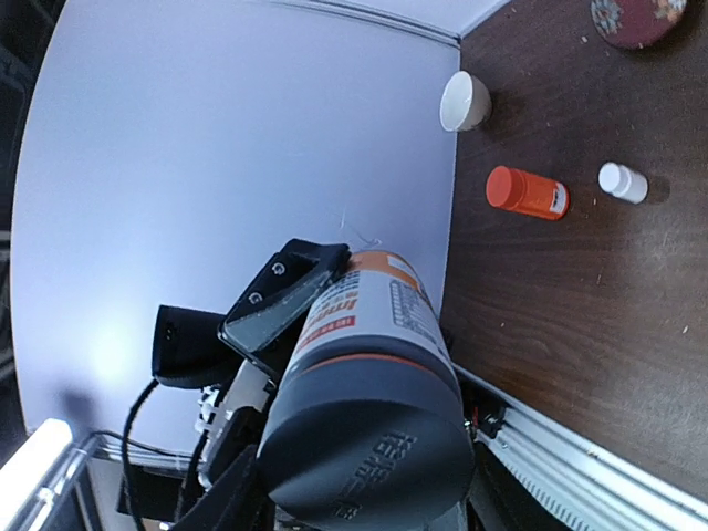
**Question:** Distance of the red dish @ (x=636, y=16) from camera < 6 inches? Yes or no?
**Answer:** no

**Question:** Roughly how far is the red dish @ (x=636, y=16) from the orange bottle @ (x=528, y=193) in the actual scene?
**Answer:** 11.0 inches

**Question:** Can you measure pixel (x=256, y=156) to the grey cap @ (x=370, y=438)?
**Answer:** 27.5 inches

